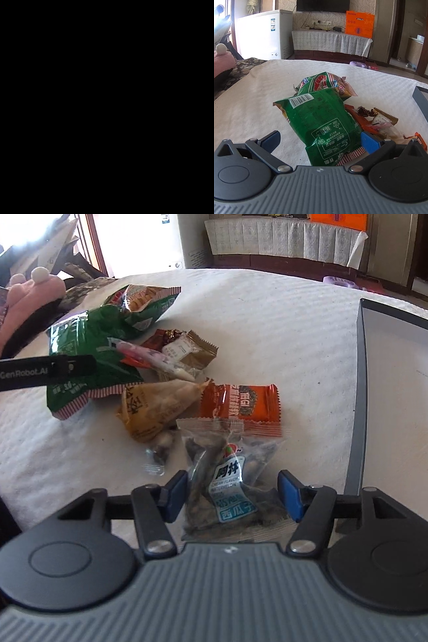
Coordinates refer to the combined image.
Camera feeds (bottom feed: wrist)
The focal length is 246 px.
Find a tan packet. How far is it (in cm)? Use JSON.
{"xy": [159, 408], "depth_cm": 17.9}
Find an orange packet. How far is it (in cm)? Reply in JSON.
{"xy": [241, 406], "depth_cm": 18.7}
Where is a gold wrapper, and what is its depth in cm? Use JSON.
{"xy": [195, 352], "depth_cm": 22.6}
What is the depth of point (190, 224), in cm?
149.5
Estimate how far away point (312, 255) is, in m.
1.418
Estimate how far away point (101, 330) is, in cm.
22.5
